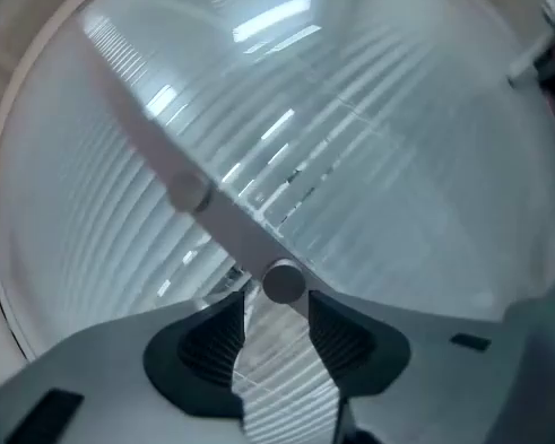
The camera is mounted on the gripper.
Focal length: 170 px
Distance from camera to the small round silver knob at (x=283, y=283): does it exceed 7 cm? Answer: Yes.
Tell me which of the surface at (x=294, y=342) and the surface at (x=173, y=145) is more distant from the lens. Answer in a sentence. Answer: Between the surface at (x=294, y=342) and the surface at (x=173, y=145), the object deeper in the scene is the surface at (x=294, y=342).
distance from camera to the surface at (x=414, y=80)? A rough figure will do. Answer in a sentence. Answer: From where the picture was taken, the surface at (x=414, y=80) is about 13 cm away.
How far off is the surface at (x=207, y=140) from whoever took this picture? A rough figure will do. Answer in a sentence. Answer: The distance between the lens and the surface at (x=207, y=140) is 13 cm.
Tell me if the surface at (x=223, y=54) is beyond 9.7 cm from the camera. Answer: Yes.
